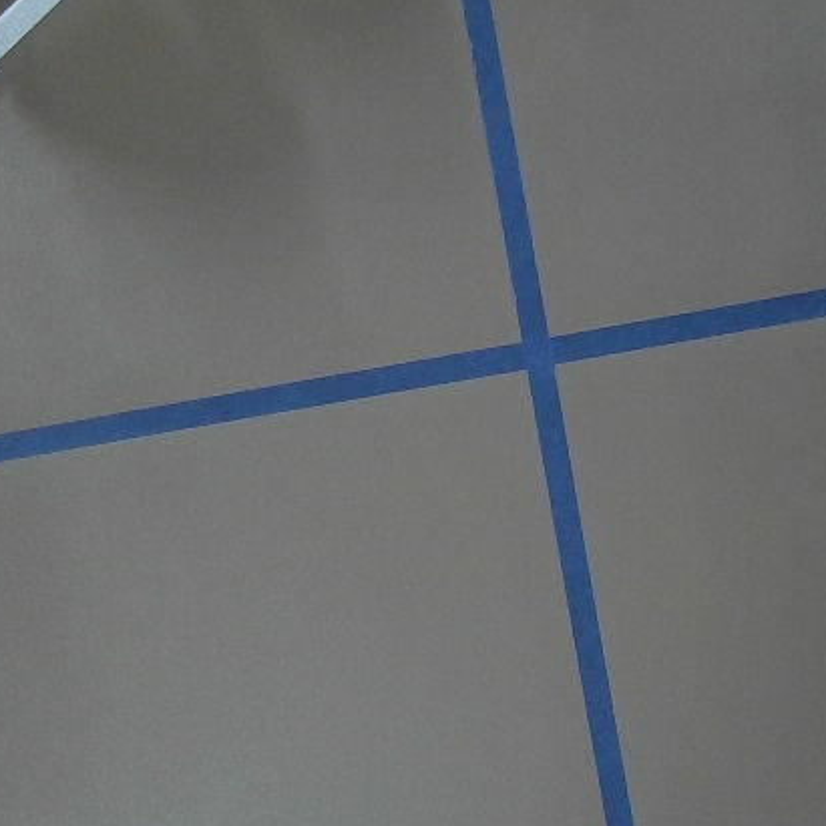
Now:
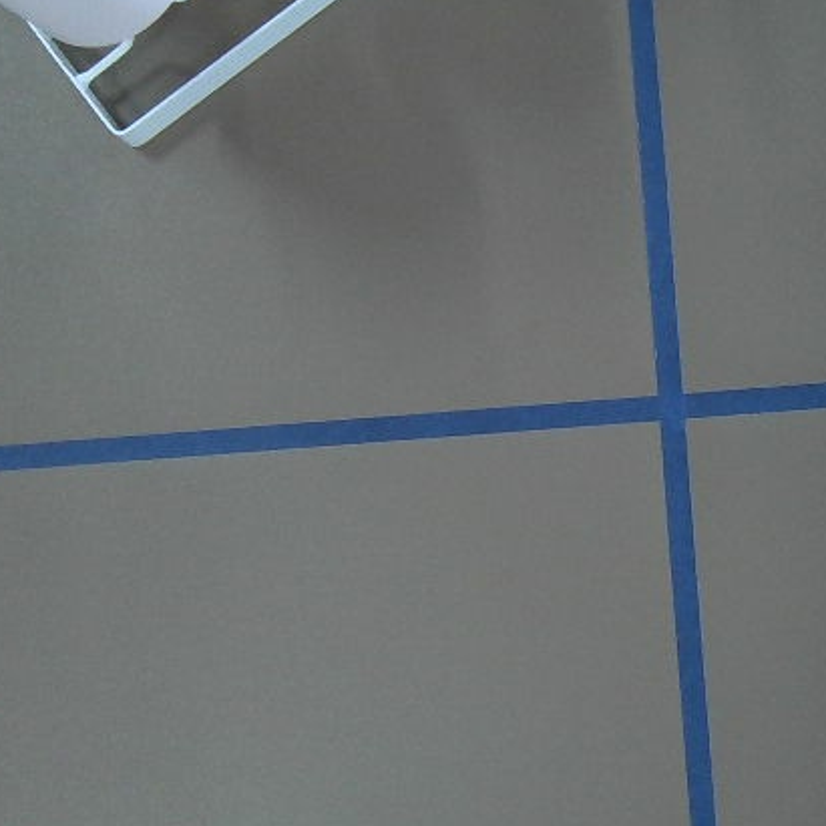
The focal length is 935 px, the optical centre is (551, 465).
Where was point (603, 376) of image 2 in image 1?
[461, 327]
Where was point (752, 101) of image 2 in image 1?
[594, 6]
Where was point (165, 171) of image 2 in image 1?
out of view
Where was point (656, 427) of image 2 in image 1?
[523, 377]
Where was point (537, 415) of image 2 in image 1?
[393, 376]
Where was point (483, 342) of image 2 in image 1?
[326, 302]
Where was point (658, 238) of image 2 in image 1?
[505, 169]
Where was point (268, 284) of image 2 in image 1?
[85, 261]
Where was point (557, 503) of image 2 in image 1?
[425, 470]
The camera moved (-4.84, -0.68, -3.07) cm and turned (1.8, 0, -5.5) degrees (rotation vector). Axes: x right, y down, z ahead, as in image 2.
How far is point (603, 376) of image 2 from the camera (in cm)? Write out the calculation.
In image 1: (461, 327)
Lens distortion: small
Without the rotation = (461, 327) rotated by (-1.8, 0, 5.5) degrees = (474, 349)
Disparity in x = 474 - 603 = -129 px
Pixels from centre = 474 - 551 = -77 px
Depth = (focal length * move right - pixels from centre * move ahead) / disparity = (935 * (-4.84) - (-77) * (-3.07)) / (-129) = (-4525.4 - 236.39) / (-129) = -4761.79 / (-129) = 36.9 cm
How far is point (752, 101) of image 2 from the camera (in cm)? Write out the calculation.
In image 1: (594, 6)
Lens distortion: small
Without the rotation = (594, 6) rotated by (-1.8, 0, 5.5) degrees = (635, 48)
Disparity in x = 635 - 752 = -117 px
Pixels from centre = 635 - 551 = 84 px
Depth = (focal length * move right - pixels from centre * move ahead) / disparity = (935 * (-4.84) - 84 * (-3.07)) / (-117) = (-4525.4 - (-257.88)) / (-117) = -4267.52 / (-117) = 36.5 cm
